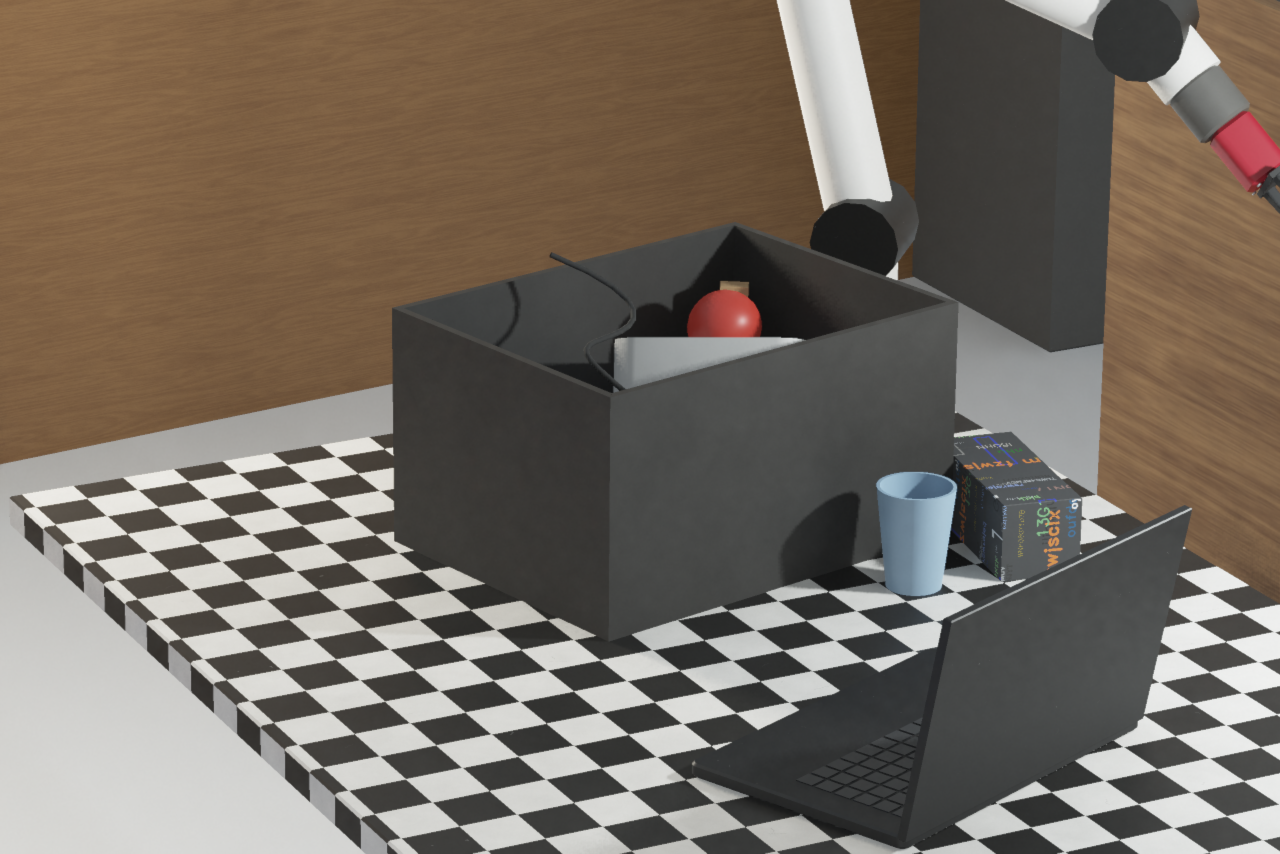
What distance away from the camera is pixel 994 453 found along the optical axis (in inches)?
170.49

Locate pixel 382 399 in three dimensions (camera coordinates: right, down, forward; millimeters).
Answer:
(-381, -41, 7139)

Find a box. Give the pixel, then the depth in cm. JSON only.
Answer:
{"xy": [1012, 507], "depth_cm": 421.1}

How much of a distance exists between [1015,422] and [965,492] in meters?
2.781

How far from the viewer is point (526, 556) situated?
416.2 cm

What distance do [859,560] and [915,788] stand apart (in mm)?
610

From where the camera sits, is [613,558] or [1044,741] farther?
[613,558]

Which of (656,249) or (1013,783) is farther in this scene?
(656,249)

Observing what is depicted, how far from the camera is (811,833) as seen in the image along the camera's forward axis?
12.262 feet

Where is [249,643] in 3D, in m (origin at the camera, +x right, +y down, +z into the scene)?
(-0.331, 0.183, 4.087)

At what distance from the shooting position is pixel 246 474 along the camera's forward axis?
4468mm

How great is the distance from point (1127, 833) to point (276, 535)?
3.077 ft

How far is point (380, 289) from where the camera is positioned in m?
7.142

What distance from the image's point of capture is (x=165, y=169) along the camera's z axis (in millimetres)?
6876

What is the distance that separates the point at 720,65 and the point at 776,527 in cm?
324.0

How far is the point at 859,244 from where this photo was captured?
4555mm

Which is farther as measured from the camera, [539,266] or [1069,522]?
[539,266]

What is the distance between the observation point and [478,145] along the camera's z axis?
7.164 m
